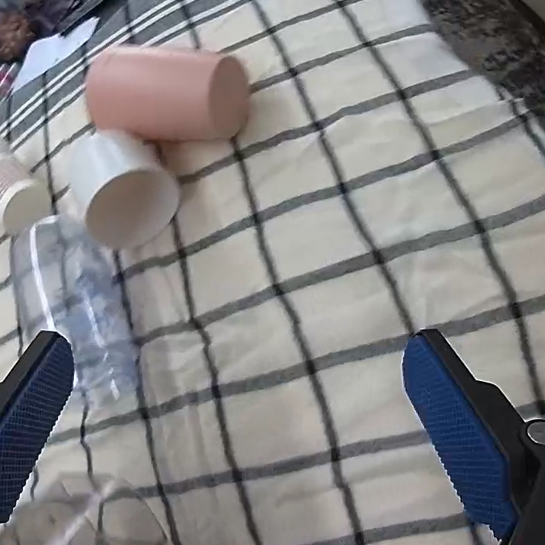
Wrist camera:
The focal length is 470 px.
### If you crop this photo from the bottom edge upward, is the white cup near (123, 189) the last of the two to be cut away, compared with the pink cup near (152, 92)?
No

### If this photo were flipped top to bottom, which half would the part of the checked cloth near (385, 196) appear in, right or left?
Right

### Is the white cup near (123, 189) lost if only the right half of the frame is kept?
Yes

